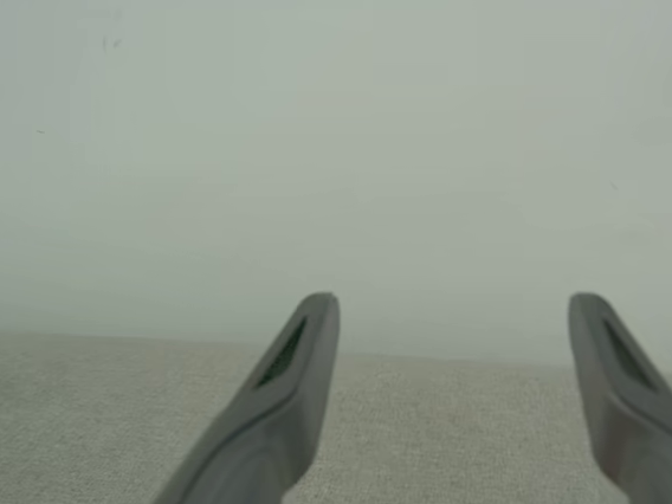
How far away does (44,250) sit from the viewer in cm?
76.6

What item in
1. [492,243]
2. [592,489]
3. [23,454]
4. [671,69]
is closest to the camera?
[592,489]

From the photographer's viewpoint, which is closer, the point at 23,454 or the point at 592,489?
the point at 592,489

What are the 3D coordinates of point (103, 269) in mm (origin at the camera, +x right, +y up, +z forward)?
(-271, -21, 750)

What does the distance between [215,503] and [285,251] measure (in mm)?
603

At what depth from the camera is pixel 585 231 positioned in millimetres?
570

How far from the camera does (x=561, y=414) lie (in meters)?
0.38

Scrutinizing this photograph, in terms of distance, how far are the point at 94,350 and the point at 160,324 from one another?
0.21 meters

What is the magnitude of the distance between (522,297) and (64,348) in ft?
1.46

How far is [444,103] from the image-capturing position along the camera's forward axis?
1.872ft

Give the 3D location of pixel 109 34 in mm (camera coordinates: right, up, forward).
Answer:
(-227, 222, 649)

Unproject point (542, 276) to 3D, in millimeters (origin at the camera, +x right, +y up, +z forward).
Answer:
(222, -25, 598)

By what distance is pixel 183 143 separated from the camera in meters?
0.67

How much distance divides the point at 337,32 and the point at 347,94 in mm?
58

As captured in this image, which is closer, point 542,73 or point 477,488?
point 477,488

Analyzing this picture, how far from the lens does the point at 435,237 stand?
61.8cm

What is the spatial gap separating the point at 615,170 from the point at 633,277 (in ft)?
0.39

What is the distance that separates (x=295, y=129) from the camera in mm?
623

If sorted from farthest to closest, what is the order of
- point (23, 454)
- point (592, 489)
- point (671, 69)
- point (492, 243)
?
point (492, 243)
point (671, 69)
point (23, 454)
point (592, 489)

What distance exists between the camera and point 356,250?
648mm

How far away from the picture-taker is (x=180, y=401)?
1.444 feet

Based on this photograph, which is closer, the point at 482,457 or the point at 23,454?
the point at 482,457
